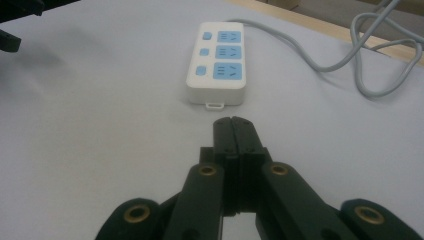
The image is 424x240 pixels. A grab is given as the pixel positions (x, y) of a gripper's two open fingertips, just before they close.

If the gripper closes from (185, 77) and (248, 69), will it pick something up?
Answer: Yes

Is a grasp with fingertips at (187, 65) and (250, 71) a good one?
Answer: Yes

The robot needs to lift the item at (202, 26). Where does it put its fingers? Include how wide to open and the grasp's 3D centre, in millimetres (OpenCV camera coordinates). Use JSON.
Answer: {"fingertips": [[187, 63], [249, 65]], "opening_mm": 90, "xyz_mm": [10, -80, 315]}

